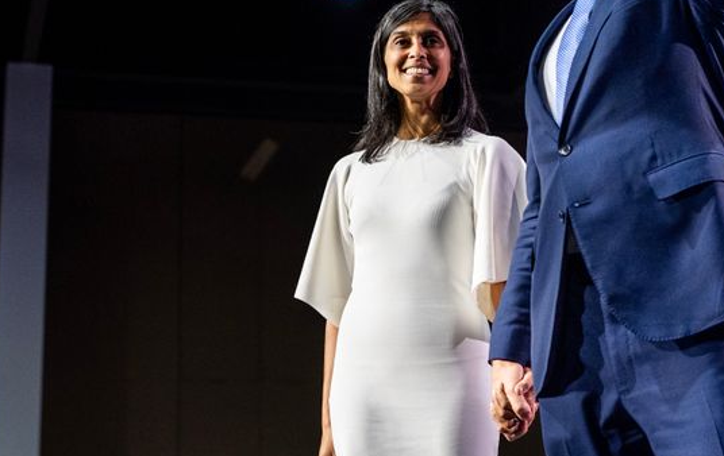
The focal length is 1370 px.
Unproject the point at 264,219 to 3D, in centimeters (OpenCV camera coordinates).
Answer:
(-94, -9, 1345)

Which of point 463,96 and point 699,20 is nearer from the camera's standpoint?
point 699,20

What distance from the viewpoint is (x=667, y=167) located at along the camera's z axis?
1592 millimetres

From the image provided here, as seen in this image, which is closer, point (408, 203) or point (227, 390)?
point (408, 203)

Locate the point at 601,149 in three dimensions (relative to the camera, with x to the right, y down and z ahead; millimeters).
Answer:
(293, -97, 1664)

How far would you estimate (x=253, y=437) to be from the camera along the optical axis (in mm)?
12941

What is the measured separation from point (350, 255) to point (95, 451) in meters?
10.5

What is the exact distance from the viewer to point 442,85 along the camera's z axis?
8.22ft

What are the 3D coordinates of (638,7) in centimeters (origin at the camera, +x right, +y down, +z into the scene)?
(35, -28, 171)

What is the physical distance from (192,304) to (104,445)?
4.98 feet

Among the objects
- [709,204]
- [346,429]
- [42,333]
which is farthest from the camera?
[42,333]

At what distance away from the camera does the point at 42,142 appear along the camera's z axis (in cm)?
1231

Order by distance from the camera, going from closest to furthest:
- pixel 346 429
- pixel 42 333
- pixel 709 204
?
pixel 709 204, pixel 346 429, pixel 42 333

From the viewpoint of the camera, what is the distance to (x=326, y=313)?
2550mm

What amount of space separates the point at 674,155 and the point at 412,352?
2.45ft

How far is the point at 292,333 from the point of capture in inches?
523

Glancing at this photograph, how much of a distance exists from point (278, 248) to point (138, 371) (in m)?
1.76

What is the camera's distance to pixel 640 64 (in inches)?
65.9

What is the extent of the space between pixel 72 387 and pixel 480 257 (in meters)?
10.9

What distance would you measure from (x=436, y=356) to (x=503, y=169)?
1.17ft

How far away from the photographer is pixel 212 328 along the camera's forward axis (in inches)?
515

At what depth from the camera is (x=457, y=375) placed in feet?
7.25

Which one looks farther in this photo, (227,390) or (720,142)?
(227,390)
